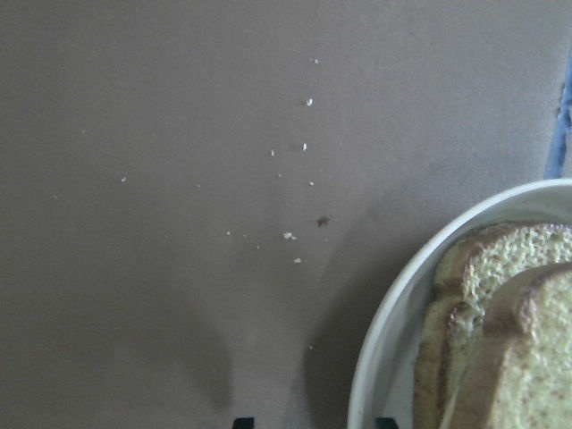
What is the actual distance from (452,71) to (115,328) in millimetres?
183

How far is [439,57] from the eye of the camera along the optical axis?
7.54 inches

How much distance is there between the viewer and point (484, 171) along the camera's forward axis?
0.197 metres

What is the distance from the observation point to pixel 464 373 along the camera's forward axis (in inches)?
5.82

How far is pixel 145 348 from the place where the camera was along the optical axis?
0.159 metres

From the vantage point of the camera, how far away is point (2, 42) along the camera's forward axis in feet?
0.488

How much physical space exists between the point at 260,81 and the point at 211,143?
0.108ft

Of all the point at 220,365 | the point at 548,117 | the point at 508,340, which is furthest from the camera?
the point at 548,117

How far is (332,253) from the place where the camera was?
0.584 ft

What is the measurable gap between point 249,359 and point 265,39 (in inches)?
5.18

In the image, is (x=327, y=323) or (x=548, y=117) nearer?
(x=327, y=323)

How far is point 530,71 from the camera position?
0.668 feet

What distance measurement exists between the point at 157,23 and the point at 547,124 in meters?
0.187

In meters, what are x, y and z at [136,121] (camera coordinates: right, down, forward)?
(-0.058, -0.036, 0.159)

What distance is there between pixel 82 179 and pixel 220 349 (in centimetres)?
8.4

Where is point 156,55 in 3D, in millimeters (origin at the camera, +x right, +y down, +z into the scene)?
(-50, -63, 162)

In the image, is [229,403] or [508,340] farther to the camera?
[229,403]

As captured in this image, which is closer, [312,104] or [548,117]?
[312,104]

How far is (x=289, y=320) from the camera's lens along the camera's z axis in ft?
0.567

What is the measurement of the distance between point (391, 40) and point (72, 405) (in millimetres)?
197

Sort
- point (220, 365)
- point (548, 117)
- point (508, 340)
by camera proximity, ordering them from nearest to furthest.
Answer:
1. point (508, 340)
2. point (220, 365)
3. point (548, 117)

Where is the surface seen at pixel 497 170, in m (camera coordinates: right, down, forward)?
(0.101, -0.022, 0.198)

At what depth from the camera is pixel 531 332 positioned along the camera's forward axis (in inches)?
5.37
